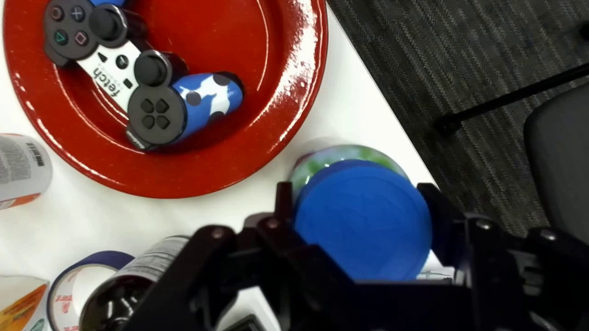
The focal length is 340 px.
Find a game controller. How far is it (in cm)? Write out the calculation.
Pixel: (170, 101)
Edge pixels: (44, 16), (205, 124)
Span in pixels = √((205 − 44)² + (124 − 16)²) = 194 px
Physical span ≈ 14.0 cm
Distance from the camera = focal length × physical span / span in pixels = 340 × 14.0 / 194 = 24.5 cm
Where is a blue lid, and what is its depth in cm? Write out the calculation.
Pixel: (362, 212)
Edge pixels: (314, 176), (423, 264)
Span in pixels = √((423 − 314)² + (264 − 176)²) = 140 px
Physical span ≈ 5.8 cm
Distance from the camera = focal length × physical span / span in pixels = 340 × 5.8 / 140 = 14.1 cm
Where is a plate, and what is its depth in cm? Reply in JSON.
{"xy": [256, 38], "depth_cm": 27.9}
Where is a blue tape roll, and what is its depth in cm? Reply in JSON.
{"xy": [113, 260], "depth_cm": 29.4}
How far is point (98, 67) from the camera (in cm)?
25.1
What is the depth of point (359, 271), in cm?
13.9
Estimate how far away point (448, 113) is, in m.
1.052
